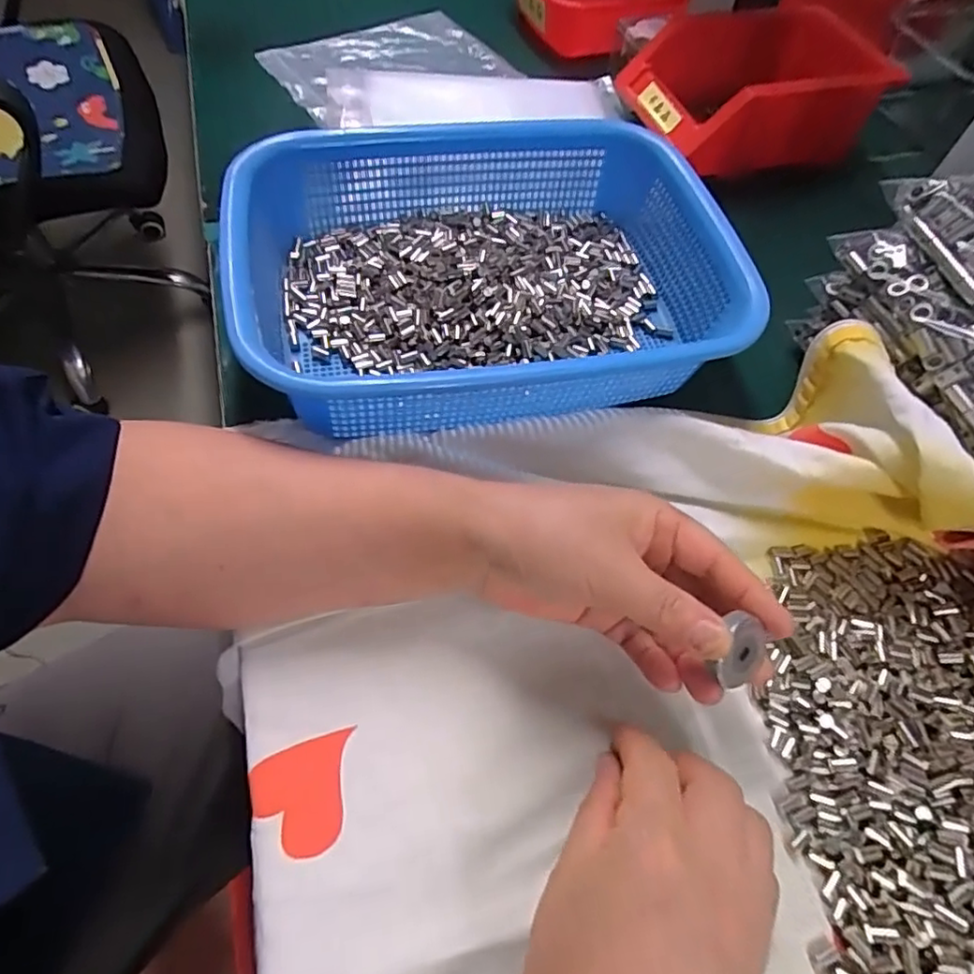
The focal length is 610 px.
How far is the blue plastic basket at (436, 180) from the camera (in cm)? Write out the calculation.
Edges: (221, 307), (765, 283)
True size ~ 33.2 cm
Apparent size = sqrt((765 - 221)**2 + (307 - 283)**2) = 545 px
Depth = focal length * true size / apparent size = 610 * 33.2 / 545 = 37.2 cm
